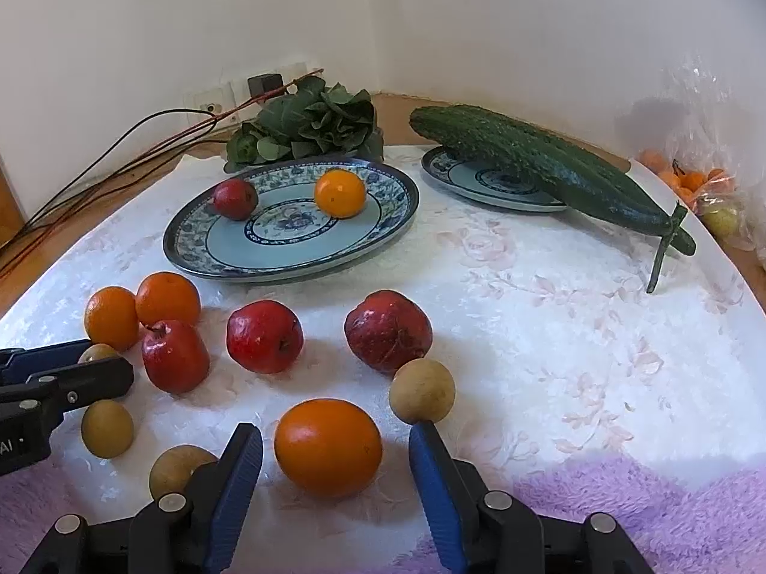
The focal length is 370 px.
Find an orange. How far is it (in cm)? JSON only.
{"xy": [328, 446], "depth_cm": 9.9}
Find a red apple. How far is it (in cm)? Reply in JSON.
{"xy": [264, 335], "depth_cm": 14.3}
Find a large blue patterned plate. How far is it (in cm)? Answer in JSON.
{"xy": [288, 240], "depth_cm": 23.0}
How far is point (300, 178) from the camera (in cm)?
29.5
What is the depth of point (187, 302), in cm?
17.1
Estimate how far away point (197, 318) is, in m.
0.181
